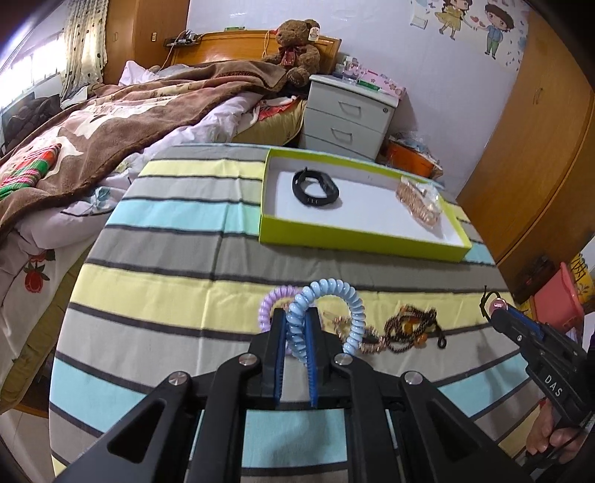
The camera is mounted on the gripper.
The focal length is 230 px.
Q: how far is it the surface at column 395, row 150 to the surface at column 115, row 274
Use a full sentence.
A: Measured in 3D, the distance from the surface at column 395, row 150 to the surface at column 115, row 274 is 127.9 cm.
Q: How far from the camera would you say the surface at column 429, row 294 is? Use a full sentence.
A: The surface at column 429, row 294 lies at roughly 22.0 cm from the camera.
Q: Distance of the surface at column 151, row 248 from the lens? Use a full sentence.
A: The z-distance from the camera to the surface at column 151, row 248 is 19.5 cm.
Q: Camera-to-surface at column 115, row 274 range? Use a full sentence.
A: In this image, the depth of the surface at column 115, row 274 is roughly 16.8 cm.
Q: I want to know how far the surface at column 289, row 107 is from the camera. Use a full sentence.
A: The distance between the camera and the surface at column 289, row 107 comes out to 88.5 cm.
